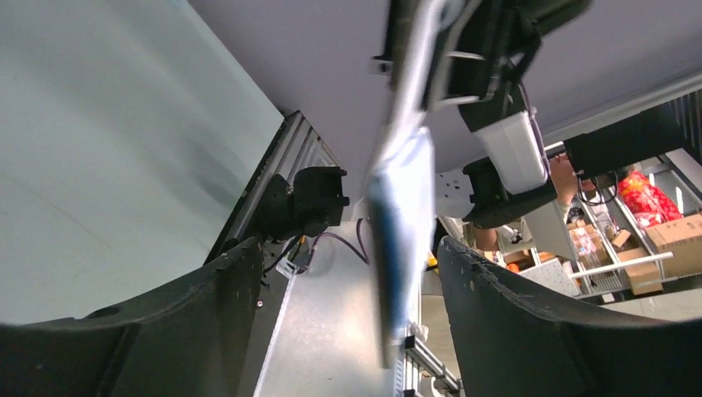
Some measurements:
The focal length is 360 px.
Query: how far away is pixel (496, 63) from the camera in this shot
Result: 21cm
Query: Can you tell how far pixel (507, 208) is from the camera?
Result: 50cm
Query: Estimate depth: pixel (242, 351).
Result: 12cm
